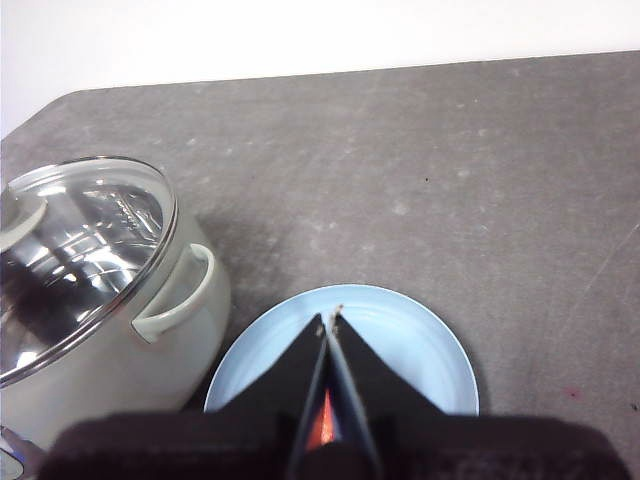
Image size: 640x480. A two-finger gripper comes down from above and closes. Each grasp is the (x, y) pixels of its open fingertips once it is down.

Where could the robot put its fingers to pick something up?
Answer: [[341, 339], [350, 278]]

